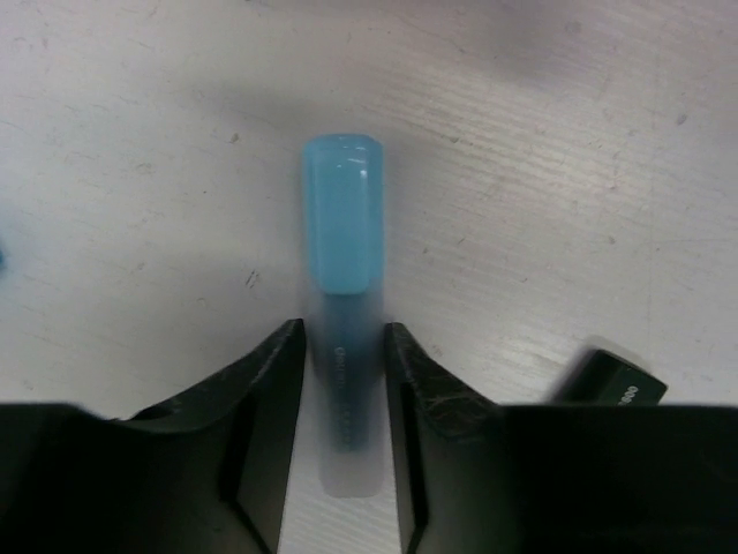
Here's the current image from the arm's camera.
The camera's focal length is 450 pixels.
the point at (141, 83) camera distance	5.5 in
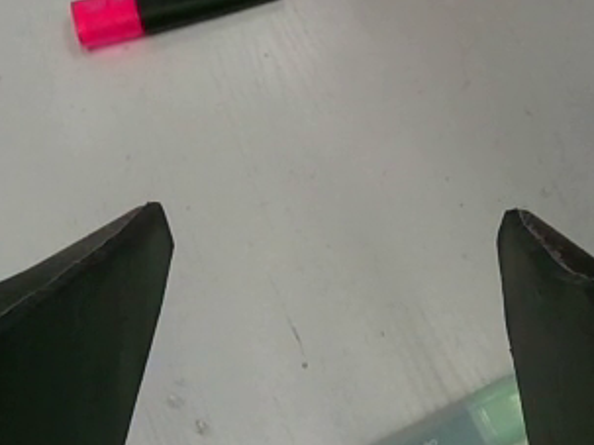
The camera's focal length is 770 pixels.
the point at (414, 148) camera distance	14.0 in
